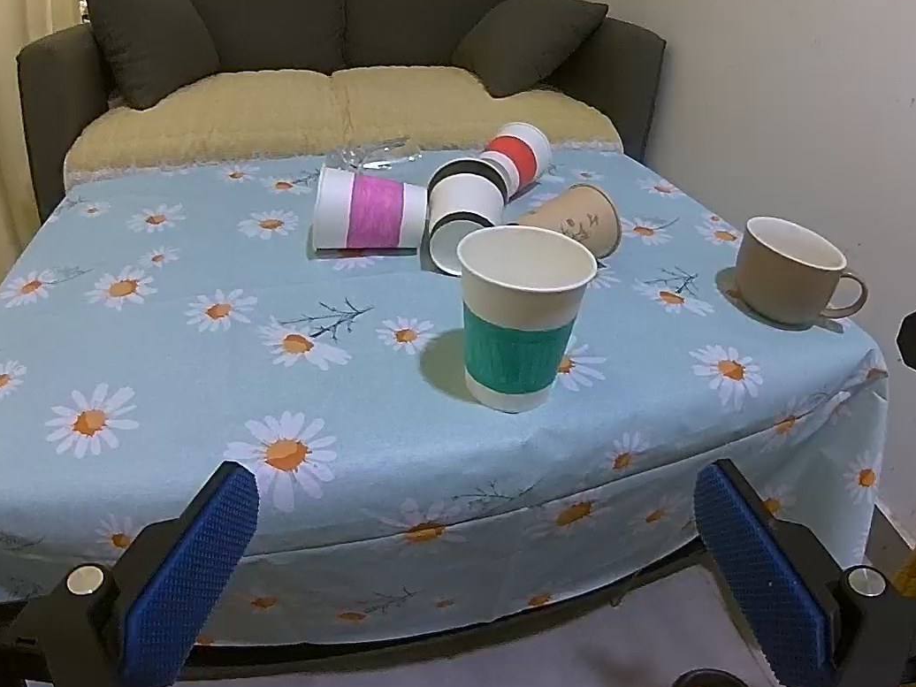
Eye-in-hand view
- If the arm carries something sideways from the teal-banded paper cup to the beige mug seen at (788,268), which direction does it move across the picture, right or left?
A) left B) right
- B
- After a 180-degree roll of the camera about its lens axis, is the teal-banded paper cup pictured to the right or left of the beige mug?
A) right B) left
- A
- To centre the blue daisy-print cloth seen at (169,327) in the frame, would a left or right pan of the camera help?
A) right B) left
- B
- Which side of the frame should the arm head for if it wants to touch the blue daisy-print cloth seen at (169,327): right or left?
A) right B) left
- B
